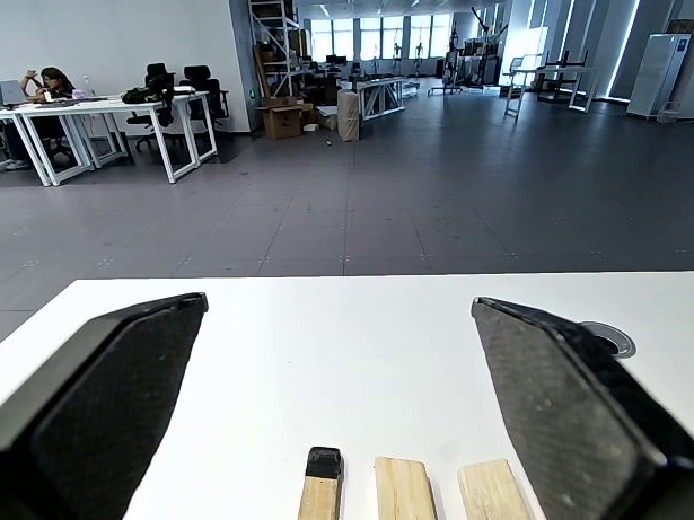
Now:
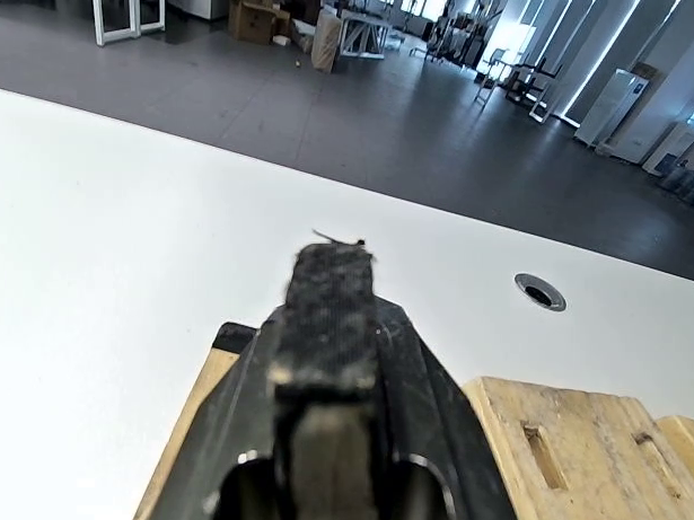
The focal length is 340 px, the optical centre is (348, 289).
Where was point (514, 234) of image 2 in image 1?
[562, 278]
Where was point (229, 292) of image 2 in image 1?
[307, 419]
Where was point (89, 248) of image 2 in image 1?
[204, 405]
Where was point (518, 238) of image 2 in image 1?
[568, 282]
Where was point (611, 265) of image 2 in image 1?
[684, 282]
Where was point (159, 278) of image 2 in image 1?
[255, 419]
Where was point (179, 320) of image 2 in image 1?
[275, 455]
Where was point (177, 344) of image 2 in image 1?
[277, 478]
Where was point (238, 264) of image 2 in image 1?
[310, 389]
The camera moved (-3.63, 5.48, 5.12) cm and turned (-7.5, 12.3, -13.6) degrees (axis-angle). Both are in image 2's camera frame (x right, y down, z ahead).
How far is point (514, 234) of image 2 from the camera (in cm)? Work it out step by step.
Same point in image 1: (562, 278)
Lens distortion: small
Without the rotation = (562, 278) rotated by (7.5, -12.3, 13.6) degrees = (474, 275)
Shift in y = 275 - 234 = 41 px
Pixels from centre = 275 - 289 = -14 px
Depth = (focal length * move down - pixels from centre * move ahead) / shift = (340 * 5.48 - (-14) * 5.12) / 41 = (1863.2 - (-71.68)) / 41 = 1934.88 / 41 = 47.2 cm
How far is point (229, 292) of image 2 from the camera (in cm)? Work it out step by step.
Same point in image 1: (307, 419)
Lens distortion: small
Without the rotation = (307, 419) rotated by (7.5, -12.3, 13.6) degrees = (208, 354)
Shift in y = 354 - 292 = 62 px
Pixels from centre = 354 - 289 = 65 px
Depth = (focal length * move down - pixels from centre * move ahead) / shift = (340 * 5.48 - 65 * 5.12) / 62 = (1863.2 - 332.8) / 62 = 1530.4 / 62 = 24.7 cm
